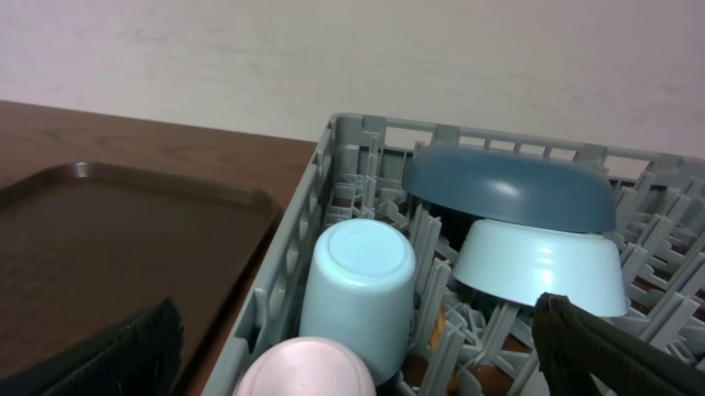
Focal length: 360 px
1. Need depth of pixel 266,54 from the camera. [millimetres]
563 mm or so.
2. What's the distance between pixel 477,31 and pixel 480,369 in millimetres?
Around 445 mm, point to point.
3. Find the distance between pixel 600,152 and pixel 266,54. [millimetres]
Looks like 490 mm.
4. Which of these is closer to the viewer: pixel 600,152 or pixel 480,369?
Pixel 480,369 is the nearer one.
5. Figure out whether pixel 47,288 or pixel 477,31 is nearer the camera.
Pixel 47,288, it seems.
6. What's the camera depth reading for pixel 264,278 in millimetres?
I'd say 193 mm.
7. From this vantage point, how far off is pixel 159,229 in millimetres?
Somewhere near 374 mm.
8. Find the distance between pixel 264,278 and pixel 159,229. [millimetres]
Around 238 mm.
